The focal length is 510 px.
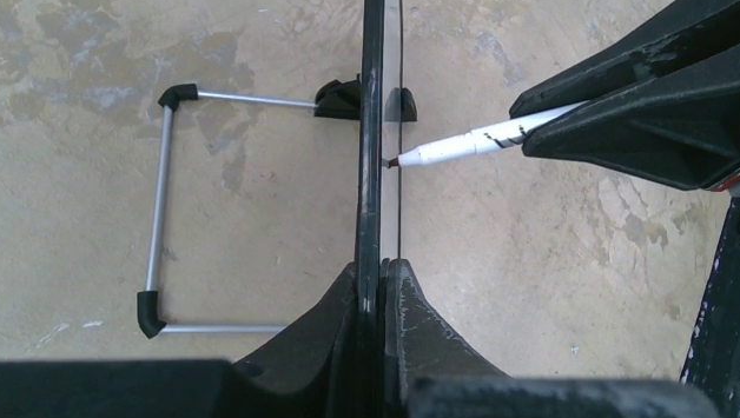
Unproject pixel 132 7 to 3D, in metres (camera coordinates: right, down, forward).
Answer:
(-0.159, -0.135, 0.343)

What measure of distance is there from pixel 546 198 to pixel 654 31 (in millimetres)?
238

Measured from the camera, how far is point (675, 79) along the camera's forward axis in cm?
16.0

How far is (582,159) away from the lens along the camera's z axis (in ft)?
0.621

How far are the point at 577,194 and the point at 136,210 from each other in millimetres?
327

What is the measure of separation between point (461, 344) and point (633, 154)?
142mm

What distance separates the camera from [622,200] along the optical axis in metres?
0.420

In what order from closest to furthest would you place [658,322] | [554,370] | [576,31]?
[554,370]
[658,322]
[576,31]

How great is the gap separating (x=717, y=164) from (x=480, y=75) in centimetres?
24.7

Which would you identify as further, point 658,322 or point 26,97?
point 658,322

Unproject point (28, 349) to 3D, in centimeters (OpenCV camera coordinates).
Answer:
(-18.0, 7.4, 28.3)

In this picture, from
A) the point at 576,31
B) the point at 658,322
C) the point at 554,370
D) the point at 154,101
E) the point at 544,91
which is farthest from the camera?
the point at 576,31

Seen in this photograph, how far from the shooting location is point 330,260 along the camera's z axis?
13.34 inches

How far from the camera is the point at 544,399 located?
0.107 feet

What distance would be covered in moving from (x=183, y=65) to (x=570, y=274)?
0.322 m

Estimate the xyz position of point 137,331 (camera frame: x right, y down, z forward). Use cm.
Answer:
(-13.1, 6.9, 29.9)

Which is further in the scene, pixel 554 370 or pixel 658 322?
pixel 658 322

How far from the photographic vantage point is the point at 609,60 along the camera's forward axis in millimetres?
174

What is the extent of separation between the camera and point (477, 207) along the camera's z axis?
0.379m

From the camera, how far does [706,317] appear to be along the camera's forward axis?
412 mm

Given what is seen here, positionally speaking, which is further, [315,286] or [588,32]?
[588,32]

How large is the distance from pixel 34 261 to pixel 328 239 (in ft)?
0.541

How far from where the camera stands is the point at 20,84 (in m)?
0.313
